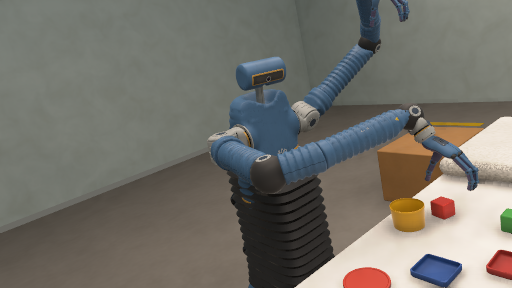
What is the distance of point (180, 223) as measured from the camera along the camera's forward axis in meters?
3.677

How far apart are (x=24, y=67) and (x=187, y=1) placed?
265.9 cm

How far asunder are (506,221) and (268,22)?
679.7cm

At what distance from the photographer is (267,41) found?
730.3 cm

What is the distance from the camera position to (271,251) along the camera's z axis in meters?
1.771

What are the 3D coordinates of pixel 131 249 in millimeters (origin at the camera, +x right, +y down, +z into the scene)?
(-1103, 935, 3358)

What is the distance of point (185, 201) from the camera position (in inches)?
166.66

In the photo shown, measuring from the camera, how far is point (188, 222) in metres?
3.658

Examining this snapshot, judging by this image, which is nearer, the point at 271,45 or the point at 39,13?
the point at 39,13

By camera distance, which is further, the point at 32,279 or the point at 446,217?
the point at 32,279

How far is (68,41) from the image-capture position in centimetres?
515.1

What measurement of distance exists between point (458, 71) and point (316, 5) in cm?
293.3

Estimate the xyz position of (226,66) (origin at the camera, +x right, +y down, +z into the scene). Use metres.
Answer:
(-0.526, -1.382, 6.756)

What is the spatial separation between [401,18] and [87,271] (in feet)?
9.854

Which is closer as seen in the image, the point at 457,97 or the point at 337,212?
the point at 337,212

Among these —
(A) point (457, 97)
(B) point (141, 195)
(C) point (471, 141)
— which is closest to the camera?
(C) point (471, 141)

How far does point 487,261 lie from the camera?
91.9 cm

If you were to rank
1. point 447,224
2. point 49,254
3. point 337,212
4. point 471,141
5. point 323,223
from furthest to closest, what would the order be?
point 49,254 → point 337,212 → point 323,223 → point 471,141 → point 447,224

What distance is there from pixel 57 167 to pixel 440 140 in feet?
17.014

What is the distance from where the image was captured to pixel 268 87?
7.388m

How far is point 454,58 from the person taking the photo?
5683 mm

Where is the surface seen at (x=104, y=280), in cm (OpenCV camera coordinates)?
(-117.4, 105.8, 293.7)

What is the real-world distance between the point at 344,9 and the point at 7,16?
522.9 centimetres
